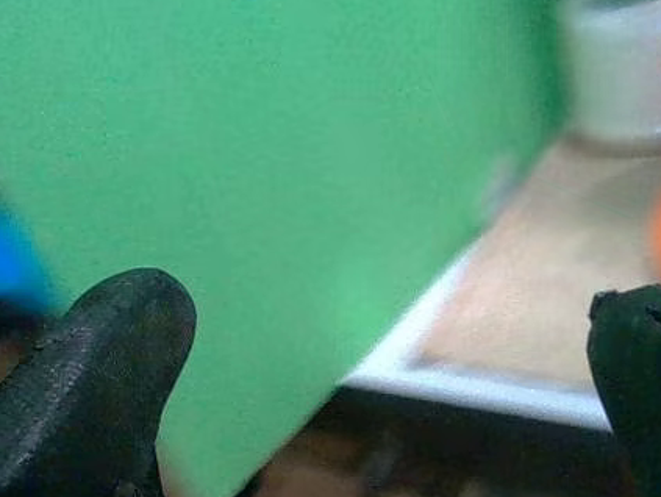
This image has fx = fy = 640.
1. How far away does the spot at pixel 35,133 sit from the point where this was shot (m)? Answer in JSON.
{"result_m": 0.207}
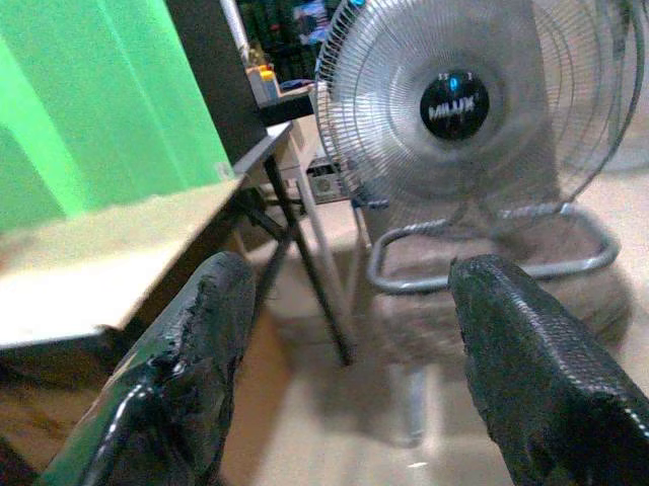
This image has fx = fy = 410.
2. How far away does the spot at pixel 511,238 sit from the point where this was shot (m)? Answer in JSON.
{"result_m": 0.701}
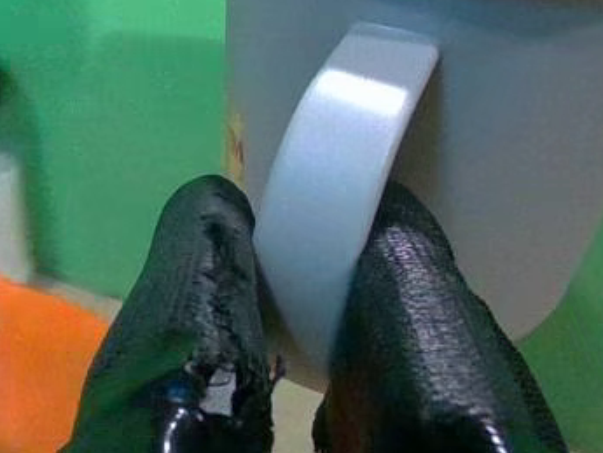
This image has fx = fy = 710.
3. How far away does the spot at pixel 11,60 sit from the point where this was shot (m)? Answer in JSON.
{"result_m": 0.429}
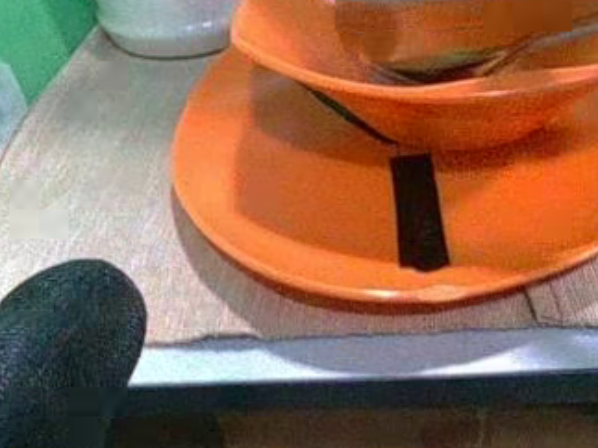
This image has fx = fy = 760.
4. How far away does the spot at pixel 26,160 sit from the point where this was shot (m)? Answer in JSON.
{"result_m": 0.359}
